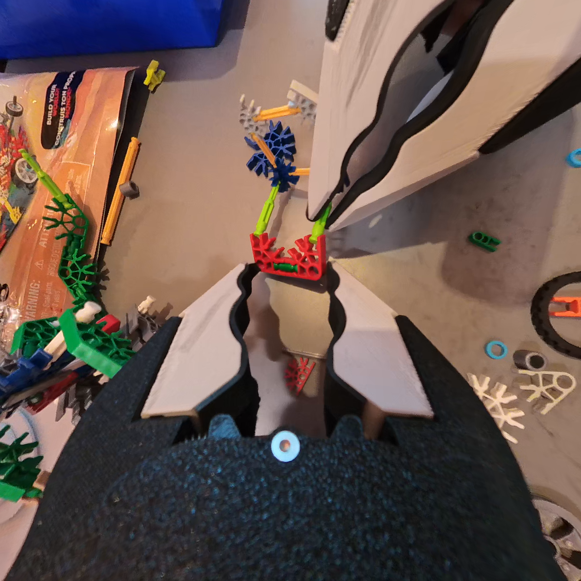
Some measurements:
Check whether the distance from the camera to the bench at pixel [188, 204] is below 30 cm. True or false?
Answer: true
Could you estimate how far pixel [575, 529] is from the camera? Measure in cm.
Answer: Looks like 11.2 cm.
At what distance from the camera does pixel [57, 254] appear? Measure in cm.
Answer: Maybe 17.8 cm.
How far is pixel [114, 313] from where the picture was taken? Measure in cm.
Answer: The camera is 18.3 cm from pixel [114, 313].
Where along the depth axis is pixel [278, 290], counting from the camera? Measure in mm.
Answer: Looks like 160 mm.
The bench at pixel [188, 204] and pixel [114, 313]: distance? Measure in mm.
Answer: Estimated: 99 mm.
